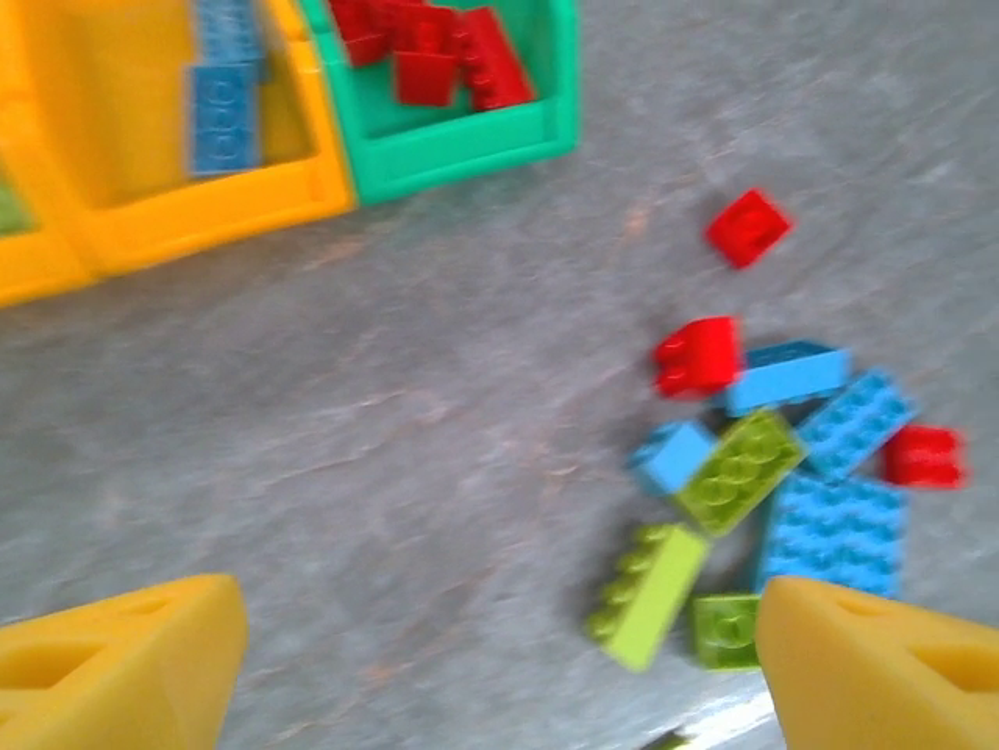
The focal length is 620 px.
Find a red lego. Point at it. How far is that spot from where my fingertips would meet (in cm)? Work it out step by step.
Where the fingertips would meet: at (499, 604), depth ≈ 9.4 cm
Red lego: at (751, 225), depth ≈ 33.5 cm
Forward = object depth − fingertip depth = 33.5 − 9.4 = 24.1 cm
Right of the fingertips ≈ 14.1 cm
Down from the fingertips ≈ -11.7 cm
Total distance = √(forward² + right² + down²) = √(24.1² + 14.1² + (-11.7)²) = 30.3 cm
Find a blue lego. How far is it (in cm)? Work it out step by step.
Location: (868, 413)
Edges: (833, 401), (874, 450)
Apparent size = √((874 − 833)² + (450 − 401)²) = 64 px
Real size ≈ 3.2 cm
Distance from the camera = focal length × real size ÷ apparent size = 620 × 3.2 ÷ 64 = 31.0 cm
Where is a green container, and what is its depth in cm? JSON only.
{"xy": [408, 149], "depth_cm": 29.4}
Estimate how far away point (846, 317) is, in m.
0.351
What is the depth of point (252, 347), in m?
0.307
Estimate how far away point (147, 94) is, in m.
0.330
